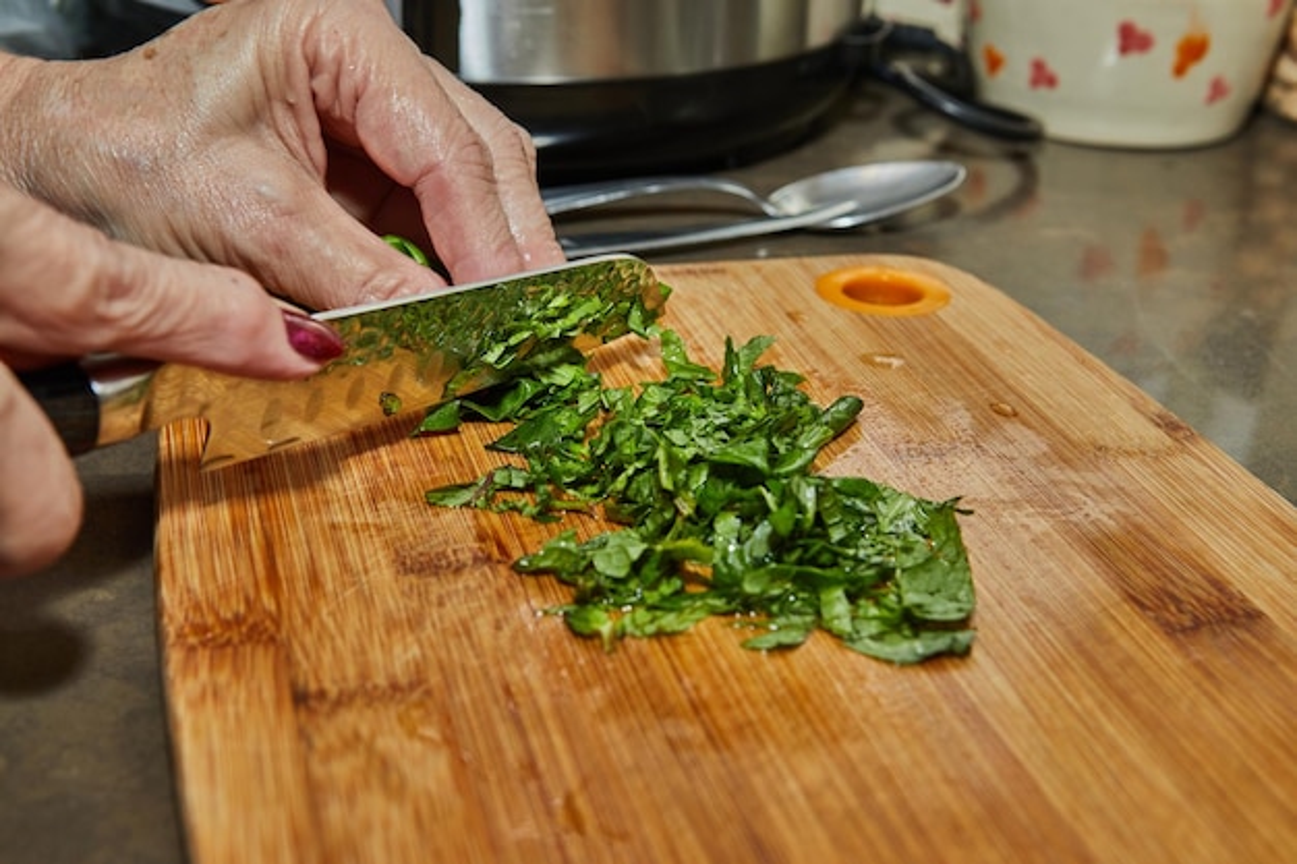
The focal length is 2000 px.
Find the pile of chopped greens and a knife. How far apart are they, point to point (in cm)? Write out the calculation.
Pile of chopped greens: at (713, 504), depth: about 59.0 cm
Knife: at (367, 367), depth: about 60.3 cm
Difference across the image: about 11.2 cm
Depth difference = 60.3 - 59.0 = 1.3 cm
Total distance = sqrt(difference across the image^2 + depth difference^2) = sqrt(11.2^2 + 1.3^2) = 11.3 cm
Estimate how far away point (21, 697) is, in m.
0.55
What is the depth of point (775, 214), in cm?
83.4
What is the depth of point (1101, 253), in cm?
84.8
